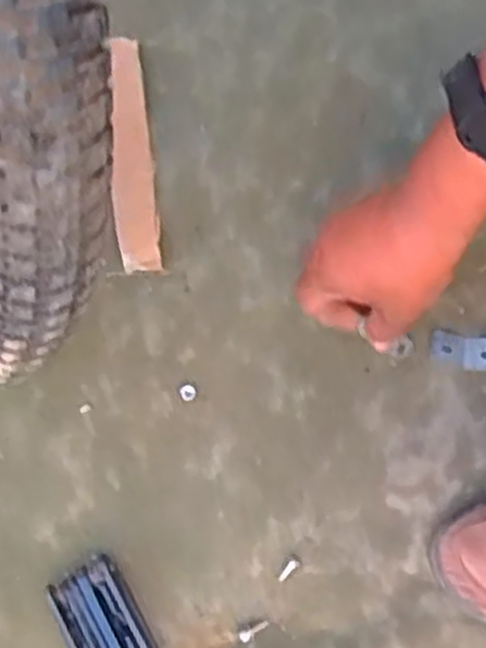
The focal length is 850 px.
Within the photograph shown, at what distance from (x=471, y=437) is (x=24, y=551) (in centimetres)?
31.3

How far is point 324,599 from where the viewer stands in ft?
1.787

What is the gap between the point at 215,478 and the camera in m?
0.582

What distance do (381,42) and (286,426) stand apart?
0.334 metres

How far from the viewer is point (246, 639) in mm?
541

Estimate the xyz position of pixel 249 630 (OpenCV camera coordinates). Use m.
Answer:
(0.004, 0.199, 0.545)

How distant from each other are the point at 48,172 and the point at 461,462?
37.9cm

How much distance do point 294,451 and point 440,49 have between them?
35.9 cm

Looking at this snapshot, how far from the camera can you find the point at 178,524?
1.870ft

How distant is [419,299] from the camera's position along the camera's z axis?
1.649ft

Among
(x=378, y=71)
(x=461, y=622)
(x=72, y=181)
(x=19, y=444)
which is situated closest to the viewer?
(x=72, y=181)

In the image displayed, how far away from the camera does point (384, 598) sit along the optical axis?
1.774 ft

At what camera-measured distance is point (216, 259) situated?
0.649m

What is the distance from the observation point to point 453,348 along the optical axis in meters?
0.609

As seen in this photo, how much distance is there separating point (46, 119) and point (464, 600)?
40.4 cm

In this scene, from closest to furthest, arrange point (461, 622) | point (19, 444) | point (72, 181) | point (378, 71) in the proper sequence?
point (72, 181), point (461, 622), point (19, 444), point (378, 71)

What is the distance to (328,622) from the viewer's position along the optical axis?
21.15 inches

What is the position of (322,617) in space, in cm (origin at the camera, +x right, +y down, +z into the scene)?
(5.1, 18.9, 53.9)

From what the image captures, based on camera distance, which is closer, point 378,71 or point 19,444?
point 19,444

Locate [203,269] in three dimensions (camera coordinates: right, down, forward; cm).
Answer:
(-2.9, -4.1, 64.5)

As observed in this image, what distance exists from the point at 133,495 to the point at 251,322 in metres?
0.151

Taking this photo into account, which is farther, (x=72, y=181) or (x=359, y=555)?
(x=359, y=555)

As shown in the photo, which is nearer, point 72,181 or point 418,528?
point 72,181
